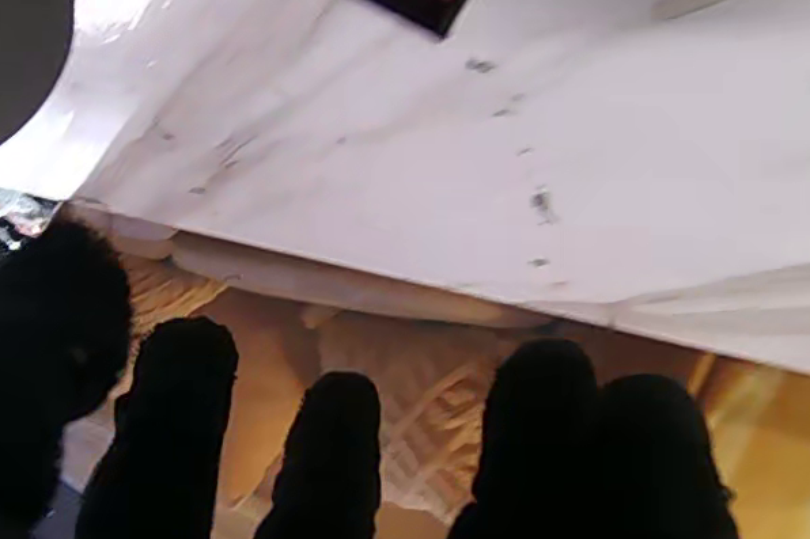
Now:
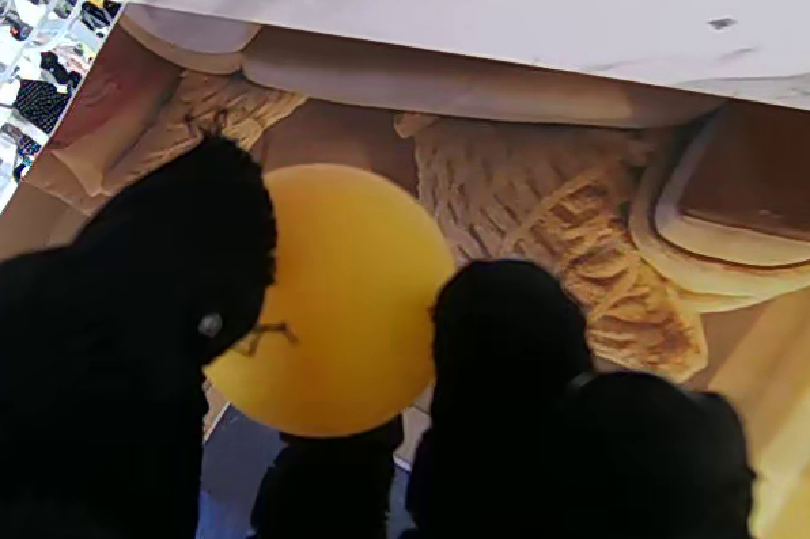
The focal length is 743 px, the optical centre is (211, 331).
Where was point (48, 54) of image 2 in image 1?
[1, 219]
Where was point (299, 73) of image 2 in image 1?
[220, 264]
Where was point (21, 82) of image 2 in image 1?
out of view
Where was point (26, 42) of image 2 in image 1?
out of view
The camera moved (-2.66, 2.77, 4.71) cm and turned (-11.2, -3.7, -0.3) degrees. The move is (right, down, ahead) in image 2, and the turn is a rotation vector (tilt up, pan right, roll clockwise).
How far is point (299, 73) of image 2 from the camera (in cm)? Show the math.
Match in image 1: (220, 264)
Lens distortion: small
Corrected for the turn = (220, 264) rotated by (11.2, 3.7, 0.3) degrees = (270, 113)
Parallax in y = 113 - 73 = 40 px
Pixels from centre = 113 - 331 = -218 px
Depth = (focal length * move down - pixels from centre * move ahead) / parallax = (743 * 2.77 - (-218) * 4.71) / 40 = (2058.11 - (-1026.78)) / 40 = 3084.89 / 40 = 77.1 cm
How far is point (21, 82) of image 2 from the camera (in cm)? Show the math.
Match in image 1: out of view, so can't triangulate
Estimated depth ≈ 375.9 cm
